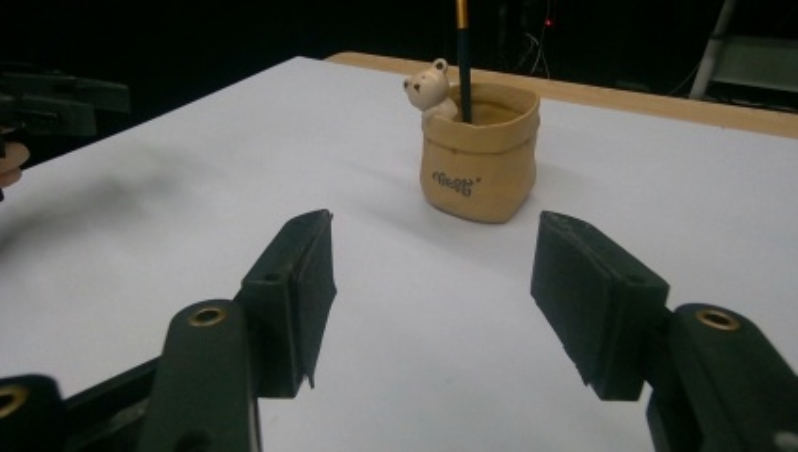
The depth of the pencil at pixel [463, 51] is 0.283 m.
Width-wise, the tan pot comes in at 0.072 m.
The image puts the tan pot at a depth of 0.258 m.
